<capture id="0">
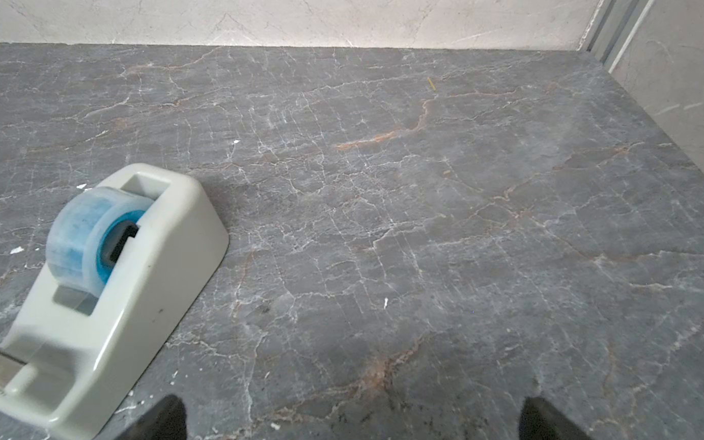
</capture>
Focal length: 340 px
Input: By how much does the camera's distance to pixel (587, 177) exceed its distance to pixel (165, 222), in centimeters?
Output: Around 9.6 centimeters.
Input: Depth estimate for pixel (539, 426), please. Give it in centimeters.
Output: Around 8.4 centimeters.
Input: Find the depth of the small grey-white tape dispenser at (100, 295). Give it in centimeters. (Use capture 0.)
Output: Around 15.3 centimeters.
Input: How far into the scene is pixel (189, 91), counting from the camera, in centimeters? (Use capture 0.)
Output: Around 32.8 centimeters.
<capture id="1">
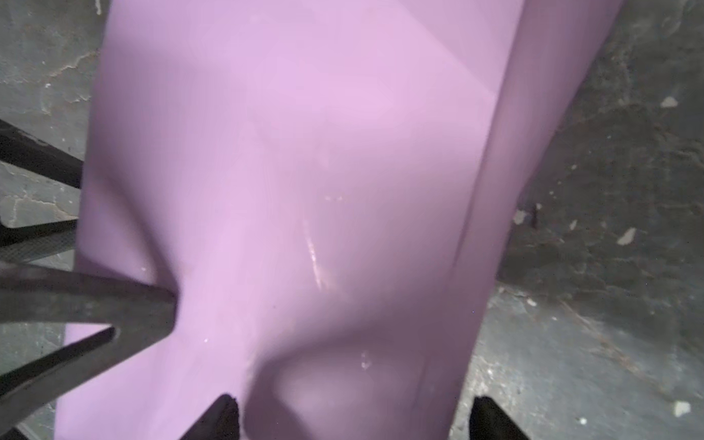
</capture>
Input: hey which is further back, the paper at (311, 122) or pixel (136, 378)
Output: Pixel (136, 378).
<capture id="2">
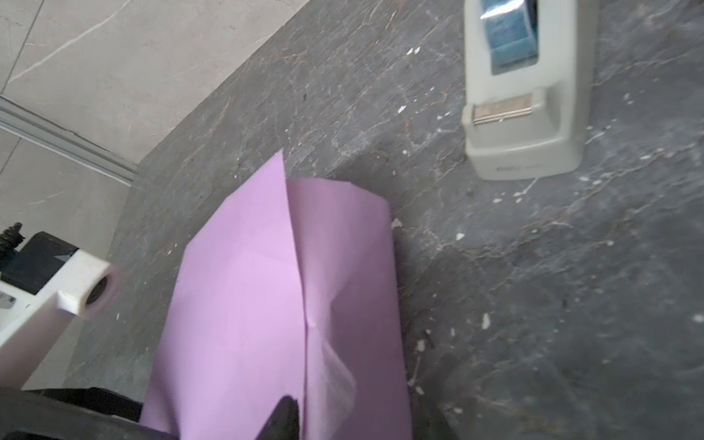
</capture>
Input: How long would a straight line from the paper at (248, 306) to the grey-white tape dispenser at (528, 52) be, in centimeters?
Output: Around 17.3 centimeters.
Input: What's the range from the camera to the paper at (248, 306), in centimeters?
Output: Around 15.5 centimeters.
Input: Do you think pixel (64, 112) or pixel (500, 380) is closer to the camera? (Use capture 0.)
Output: Pixel (500, 380).
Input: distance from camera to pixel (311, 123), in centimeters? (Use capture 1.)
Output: Around 7.6 centimeters.
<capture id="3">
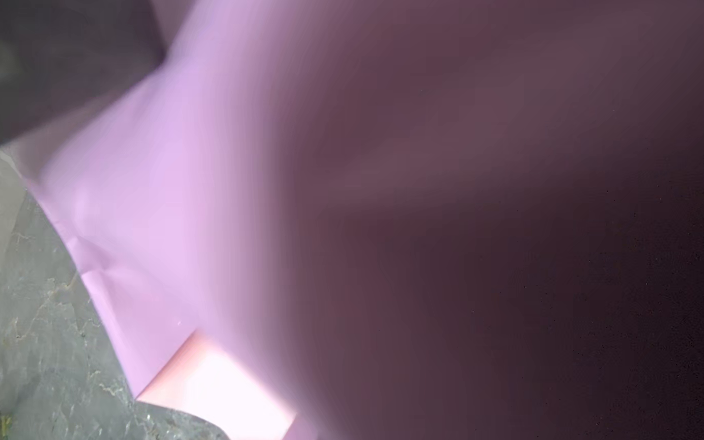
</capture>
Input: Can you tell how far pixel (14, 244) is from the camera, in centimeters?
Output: Around 41.4 centimeters.
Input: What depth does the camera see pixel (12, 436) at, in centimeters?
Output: Around 27.8 centimeters.
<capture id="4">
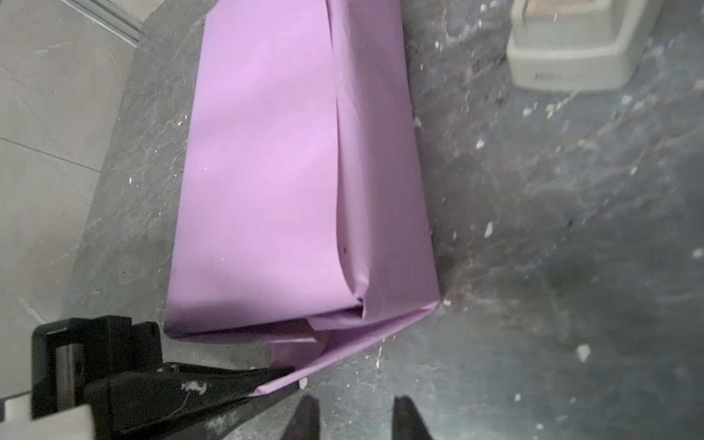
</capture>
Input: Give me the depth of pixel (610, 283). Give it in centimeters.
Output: Around 13.7 centimeters.
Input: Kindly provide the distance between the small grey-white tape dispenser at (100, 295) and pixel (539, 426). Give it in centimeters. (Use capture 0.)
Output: Around 17.2 centimeters.
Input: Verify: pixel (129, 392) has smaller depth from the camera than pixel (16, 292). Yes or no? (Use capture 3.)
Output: Yes.
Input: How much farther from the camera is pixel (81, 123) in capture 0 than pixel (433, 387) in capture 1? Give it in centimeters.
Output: 21.5 centimeters.
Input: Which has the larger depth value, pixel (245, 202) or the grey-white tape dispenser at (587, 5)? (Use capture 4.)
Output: Pixel (245, 202).
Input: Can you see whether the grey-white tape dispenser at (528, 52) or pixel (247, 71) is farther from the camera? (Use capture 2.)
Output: Pixel (247, 71).
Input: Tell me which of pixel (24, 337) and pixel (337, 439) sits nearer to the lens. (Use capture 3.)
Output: Pixel (337, 439).
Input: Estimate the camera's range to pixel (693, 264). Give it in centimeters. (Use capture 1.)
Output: Around 11.8 centimeters.
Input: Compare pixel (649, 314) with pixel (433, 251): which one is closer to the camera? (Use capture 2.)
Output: Pixel (649, 314).
